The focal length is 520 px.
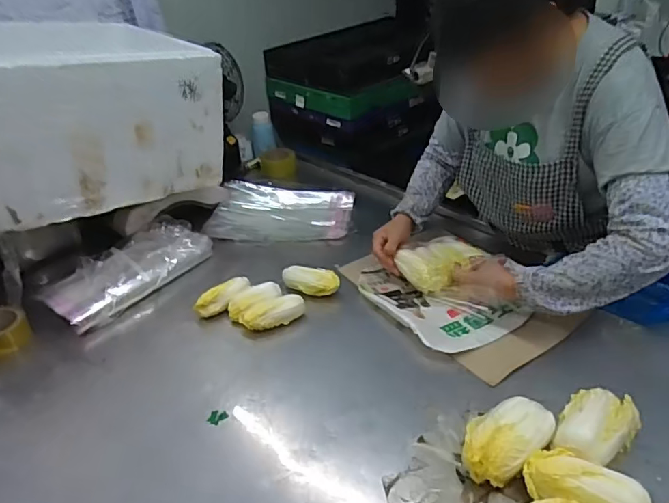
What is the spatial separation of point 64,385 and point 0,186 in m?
0.362

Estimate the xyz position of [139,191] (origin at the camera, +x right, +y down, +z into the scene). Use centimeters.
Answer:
(-40.7, -12.5, 108.6)

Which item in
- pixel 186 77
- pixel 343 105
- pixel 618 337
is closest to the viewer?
pixel 618 337

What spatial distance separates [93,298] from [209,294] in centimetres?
22.7

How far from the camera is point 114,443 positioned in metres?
0.801

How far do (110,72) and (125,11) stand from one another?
0.555m

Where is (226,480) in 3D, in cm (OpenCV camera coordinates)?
(-14.5, 30.9, 70.2)

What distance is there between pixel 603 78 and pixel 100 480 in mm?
962

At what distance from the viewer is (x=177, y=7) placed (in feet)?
4.743

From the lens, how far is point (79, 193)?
0.992 meters

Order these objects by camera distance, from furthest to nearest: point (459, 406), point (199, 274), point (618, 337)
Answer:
point (199, 274) > point (618, 337) > point (459, 406)

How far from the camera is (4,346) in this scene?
94.2 cm

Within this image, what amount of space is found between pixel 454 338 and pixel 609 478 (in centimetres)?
33.3

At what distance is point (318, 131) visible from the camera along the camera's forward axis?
1.636 m

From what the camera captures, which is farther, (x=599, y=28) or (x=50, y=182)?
(x=50, y=182)

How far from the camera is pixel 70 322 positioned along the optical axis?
972 mm

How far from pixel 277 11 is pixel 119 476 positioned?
148.1cm

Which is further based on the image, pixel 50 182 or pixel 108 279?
pixel 108 279

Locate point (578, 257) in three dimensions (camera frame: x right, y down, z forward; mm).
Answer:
(389, 10, 829)

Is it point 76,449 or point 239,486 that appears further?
point 76,449

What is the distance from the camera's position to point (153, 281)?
1085mm

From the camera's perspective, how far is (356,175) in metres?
1.470

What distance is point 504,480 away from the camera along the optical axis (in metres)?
0.654
